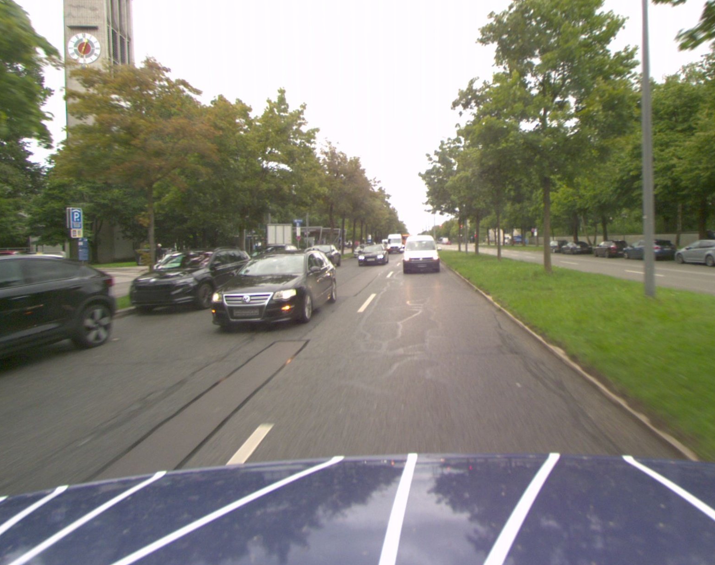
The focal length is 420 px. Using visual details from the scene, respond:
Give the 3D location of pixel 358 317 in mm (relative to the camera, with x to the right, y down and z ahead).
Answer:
(127, 752, 9629)

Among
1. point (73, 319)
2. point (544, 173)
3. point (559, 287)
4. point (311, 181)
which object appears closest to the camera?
point (73, 319)

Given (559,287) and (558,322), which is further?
(559,287)

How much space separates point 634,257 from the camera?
28102 mm

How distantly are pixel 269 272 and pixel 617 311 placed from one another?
7623 millimetres

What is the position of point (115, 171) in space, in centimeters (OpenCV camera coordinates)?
(-646, -308, 1228)

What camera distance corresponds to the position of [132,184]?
13410 millimetres

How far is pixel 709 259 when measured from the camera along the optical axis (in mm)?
20128

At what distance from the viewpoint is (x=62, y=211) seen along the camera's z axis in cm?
3358

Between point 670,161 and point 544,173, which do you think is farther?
point 670,161

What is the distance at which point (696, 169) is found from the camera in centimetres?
1953

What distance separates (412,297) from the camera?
1259 centimetres

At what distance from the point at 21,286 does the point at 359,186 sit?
1308 inches

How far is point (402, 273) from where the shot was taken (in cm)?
2070

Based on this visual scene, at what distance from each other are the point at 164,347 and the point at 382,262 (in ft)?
68.9

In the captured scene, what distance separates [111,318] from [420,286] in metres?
9.88

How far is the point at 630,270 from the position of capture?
64.6 ft

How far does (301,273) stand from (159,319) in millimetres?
3779

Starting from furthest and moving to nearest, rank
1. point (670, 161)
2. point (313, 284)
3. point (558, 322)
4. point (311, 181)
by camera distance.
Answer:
point (670, 161) > point (311, 181) > point (313, 284) > point (558, 322)

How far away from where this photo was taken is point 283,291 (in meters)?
8.23

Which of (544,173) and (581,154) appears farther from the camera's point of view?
(544,173)

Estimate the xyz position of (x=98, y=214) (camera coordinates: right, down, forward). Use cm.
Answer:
(-2436, -685, 4398)

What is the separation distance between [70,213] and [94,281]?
2980 cm
